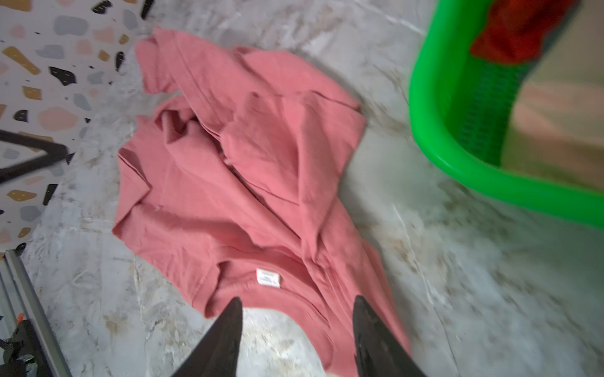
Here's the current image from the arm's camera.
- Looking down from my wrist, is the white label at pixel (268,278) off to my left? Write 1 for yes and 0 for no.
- 1
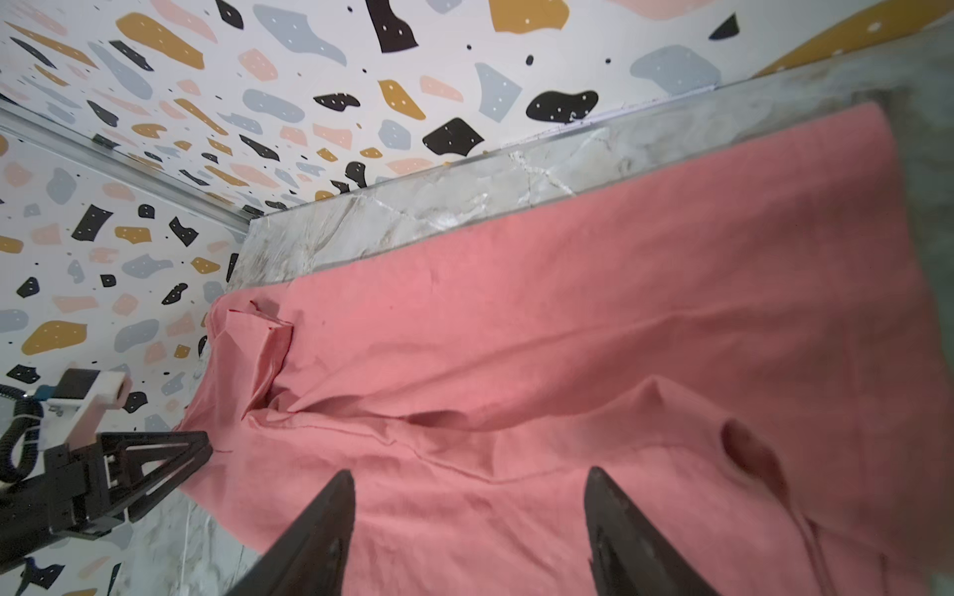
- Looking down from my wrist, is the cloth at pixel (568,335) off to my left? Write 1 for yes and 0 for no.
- 0
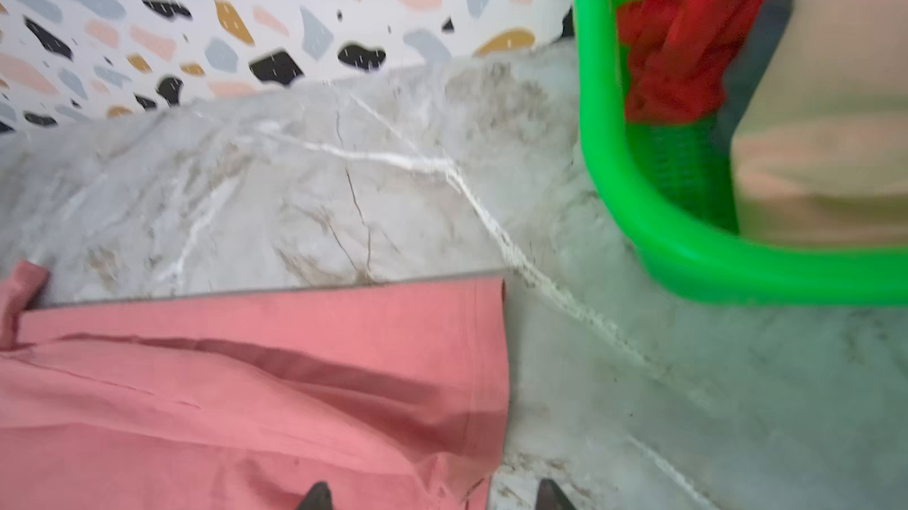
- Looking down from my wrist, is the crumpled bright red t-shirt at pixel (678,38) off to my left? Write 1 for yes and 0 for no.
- 0
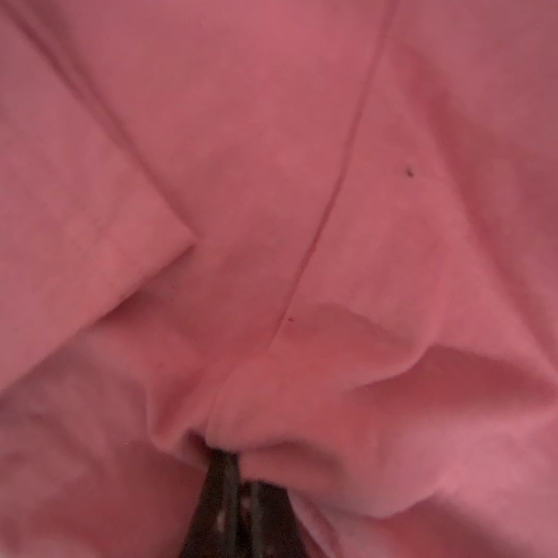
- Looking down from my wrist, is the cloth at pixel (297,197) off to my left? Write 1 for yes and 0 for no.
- 0
